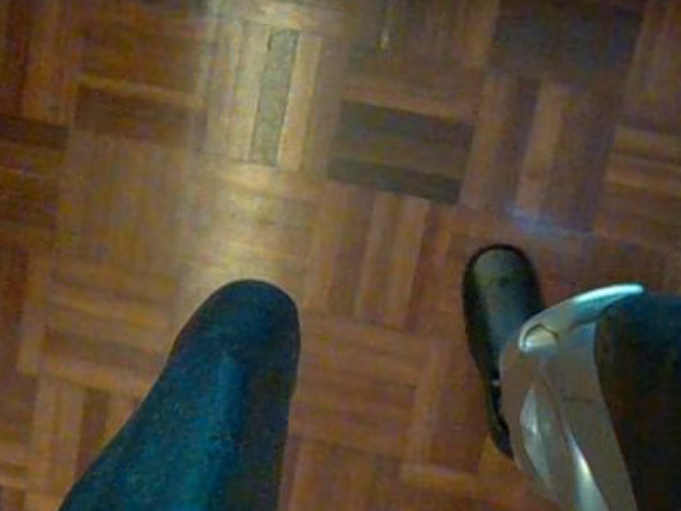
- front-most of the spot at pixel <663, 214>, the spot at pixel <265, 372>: spot at pixel <265, 372>
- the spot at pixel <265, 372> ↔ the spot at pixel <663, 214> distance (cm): 62.0
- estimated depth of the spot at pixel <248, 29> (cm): 65.3
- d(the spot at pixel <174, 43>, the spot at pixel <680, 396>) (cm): 65.6
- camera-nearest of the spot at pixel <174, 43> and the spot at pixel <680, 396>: spot at pixel <680, 396>
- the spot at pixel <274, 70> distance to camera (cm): 65.3
